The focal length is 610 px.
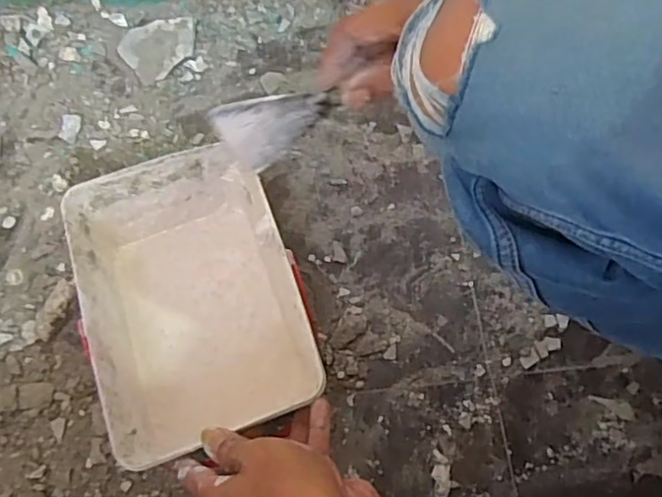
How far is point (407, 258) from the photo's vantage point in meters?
0.64

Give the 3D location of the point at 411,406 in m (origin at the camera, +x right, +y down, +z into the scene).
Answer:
(0.078, 0.153, 0.586)

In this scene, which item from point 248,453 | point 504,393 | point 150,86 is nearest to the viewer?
point 248,453

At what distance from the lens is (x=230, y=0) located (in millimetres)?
750

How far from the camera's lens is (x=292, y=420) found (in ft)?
1.54

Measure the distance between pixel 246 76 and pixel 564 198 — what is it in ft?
1.74

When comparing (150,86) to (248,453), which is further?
(150,86)

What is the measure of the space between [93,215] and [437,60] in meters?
0.39

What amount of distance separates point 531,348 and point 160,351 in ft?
1.20

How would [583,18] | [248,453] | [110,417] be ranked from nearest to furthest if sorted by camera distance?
[583,18], [248,453], [110,417]

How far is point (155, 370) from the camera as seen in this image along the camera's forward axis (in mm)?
572

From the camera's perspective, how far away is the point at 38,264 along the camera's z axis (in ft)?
2.05

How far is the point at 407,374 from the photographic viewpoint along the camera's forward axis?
1.963 ft

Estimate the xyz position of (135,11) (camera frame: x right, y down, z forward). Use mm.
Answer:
(-241, -292, 746)

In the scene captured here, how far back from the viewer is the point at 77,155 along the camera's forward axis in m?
0.66

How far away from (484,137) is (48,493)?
19.61 inches

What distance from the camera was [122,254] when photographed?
2.006 ft

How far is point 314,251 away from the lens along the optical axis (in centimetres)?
64.2

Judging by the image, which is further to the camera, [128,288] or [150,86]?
[150,86]

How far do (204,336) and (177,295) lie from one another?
0.05 metres

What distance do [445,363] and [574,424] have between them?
13.5 cm

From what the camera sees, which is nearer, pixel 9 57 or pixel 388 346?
pixel 388 346

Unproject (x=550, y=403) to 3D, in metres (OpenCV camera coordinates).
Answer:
(0.214, 0.151, 0.591)
